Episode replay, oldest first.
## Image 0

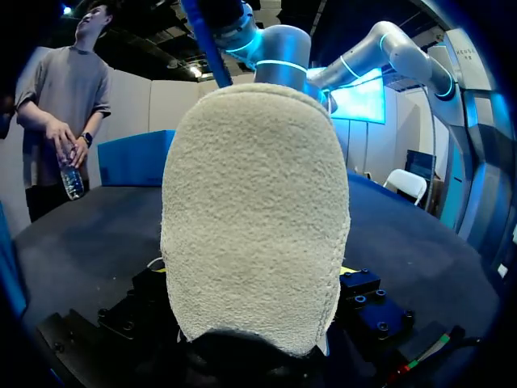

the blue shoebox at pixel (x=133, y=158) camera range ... 0.36 m
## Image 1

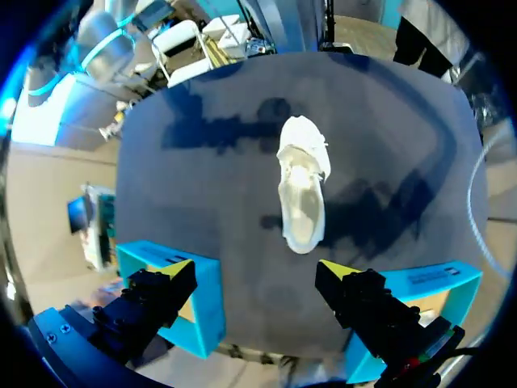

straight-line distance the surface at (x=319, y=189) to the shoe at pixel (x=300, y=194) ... 0.03 m
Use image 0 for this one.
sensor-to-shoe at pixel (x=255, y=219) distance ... 0.05 m
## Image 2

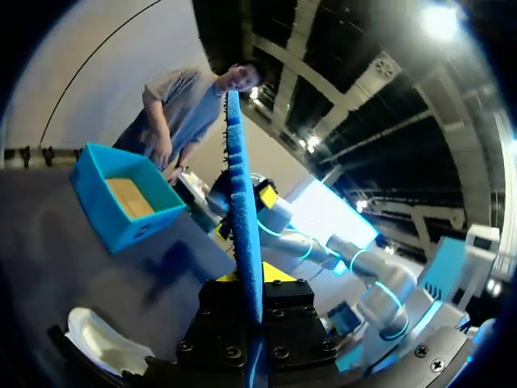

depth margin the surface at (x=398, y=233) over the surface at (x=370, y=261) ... 3.86 m
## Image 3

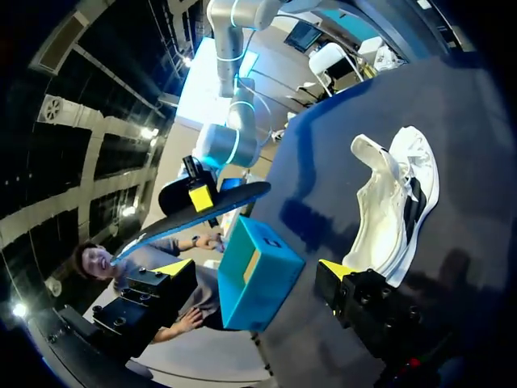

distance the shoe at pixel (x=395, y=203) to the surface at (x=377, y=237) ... 0.09 m
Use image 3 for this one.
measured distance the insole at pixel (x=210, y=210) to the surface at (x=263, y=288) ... 0.34 m
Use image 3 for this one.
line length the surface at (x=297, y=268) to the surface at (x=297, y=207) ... 0.23 m
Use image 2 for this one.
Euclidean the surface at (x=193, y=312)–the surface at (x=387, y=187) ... 5.59 m
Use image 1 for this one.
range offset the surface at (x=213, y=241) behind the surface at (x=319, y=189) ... 0.18 m
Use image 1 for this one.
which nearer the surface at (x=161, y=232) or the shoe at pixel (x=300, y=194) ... the shoe at pixel (x=300, y=194)
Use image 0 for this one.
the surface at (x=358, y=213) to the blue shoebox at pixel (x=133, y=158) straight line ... 0.54 m
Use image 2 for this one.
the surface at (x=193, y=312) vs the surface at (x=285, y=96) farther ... the surface at (x=285, y=96)
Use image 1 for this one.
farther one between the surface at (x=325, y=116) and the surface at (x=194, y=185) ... the surface at (x=194, y=185)
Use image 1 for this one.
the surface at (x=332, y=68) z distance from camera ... 0.35 m
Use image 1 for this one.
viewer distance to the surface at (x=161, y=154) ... 0.54 m
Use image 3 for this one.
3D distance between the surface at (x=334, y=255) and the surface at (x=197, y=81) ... 2.03 m
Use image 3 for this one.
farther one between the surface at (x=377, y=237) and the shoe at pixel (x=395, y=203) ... the surface at (x=377, y=237)
